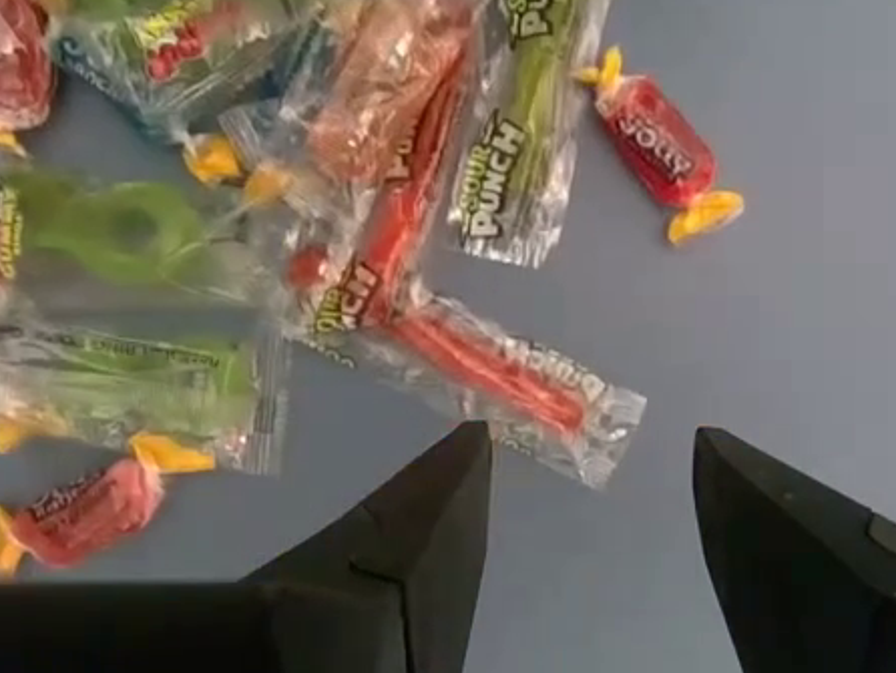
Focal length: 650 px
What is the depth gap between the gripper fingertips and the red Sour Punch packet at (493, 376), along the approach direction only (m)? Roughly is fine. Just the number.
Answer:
0.06
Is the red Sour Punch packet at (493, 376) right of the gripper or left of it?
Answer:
left
